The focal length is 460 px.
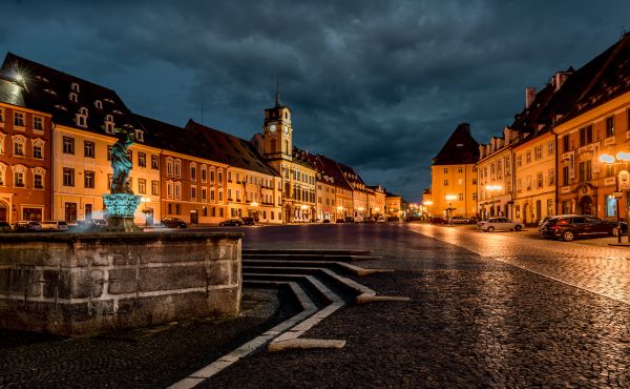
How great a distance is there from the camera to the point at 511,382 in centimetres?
407

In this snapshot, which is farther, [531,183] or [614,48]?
[531,183]

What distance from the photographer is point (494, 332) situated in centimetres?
565

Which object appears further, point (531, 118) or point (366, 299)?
point (531, 118)

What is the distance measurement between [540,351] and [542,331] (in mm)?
879

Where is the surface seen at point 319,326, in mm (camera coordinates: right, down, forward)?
(65, 1806, 6238)

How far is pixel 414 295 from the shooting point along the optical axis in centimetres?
821

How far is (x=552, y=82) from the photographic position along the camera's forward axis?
4966 cm

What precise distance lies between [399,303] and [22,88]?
45465mm

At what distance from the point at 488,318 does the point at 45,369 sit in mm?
5880

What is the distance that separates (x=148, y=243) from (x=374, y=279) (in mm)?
4954

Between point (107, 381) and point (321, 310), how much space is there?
334 centimetres

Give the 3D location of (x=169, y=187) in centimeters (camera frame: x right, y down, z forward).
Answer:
(-1855, -87, 5806)

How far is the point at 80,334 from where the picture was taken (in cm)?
729

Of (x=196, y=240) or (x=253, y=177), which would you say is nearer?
(x=196, y=240)

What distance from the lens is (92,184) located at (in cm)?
4666

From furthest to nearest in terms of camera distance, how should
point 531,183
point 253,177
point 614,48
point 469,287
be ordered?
point 253,177
point 531,183
point 614,48
point 469,287

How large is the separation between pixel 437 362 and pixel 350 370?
0.91 metres

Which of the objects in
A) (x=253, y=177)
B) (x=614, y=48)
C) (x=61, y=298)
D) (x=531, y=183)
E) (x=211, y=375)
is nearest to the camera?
(x=211, y=375)

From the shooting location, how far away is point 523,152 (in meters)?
49.2

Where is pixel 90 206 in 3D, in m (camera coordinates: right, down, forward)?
(-22.67, 1.22, 46.03)

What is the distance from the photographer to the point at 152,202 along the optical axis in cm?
5478

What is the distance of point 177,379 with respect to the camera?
16.6 ft
